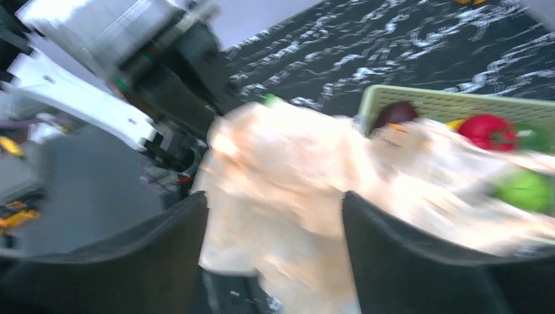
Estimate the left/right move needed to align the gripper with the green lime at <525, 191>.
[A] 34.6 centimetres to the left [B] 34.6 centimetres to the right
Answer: [B] 34.6 centimetres to the right
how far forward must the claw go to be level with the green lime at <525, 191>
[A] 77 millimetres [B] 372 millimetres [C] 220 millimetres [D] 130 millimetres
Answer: [D] 130 millimetres
